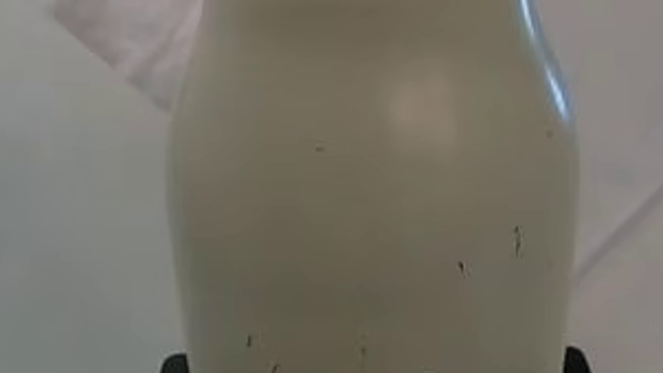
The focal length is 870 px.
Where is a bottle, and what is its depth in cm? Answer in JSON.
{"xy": [374, 150], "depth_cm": 11.8}
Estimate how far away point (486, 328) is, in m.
0.13
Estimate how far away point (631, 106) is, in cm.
50.8
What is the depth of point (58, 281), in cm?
39.0
